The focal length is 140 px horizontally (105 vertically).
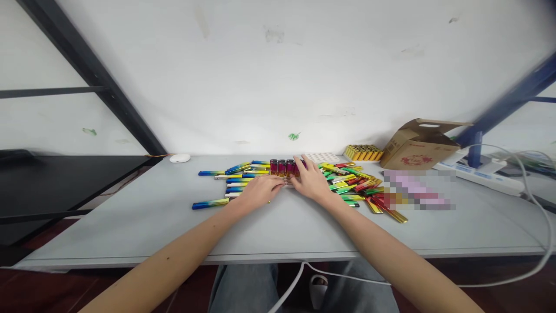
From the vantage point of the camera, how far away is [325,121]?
48.0 centimetres

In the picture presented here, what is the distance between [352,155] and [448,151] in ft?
0.819

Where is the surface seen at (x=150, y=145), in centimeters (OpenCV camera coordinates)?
(-45.8, -5.3, 48.8)

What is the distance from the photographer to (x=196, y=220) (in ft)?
1.043

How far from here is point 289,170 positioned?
0.403m

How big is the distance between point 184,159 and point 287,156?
380 millimetres

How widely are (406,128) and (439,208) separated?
311 millimetres

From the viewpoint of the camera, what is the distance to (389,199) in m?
0.458

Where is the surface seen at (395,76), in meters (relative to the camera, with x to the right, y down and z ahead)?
(0.346, -0.321, 0.417)

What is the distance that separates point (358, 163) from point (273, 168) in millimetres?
329

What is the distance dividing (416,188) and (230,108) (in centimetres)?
63.9

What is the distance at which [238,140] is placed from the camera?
0.510 m

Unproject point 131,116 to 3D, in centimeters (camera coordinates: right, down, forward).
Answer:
(-45.5, -16.3, 42.1)

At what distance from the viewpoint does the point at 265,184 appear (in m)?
0.311

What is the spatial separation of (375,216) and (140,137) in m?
0.755

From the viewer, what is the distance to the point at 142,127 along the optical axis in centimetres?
44.5

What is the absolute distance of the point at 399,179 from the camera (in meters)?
0.435

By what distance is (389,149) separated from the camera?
19.13 inches
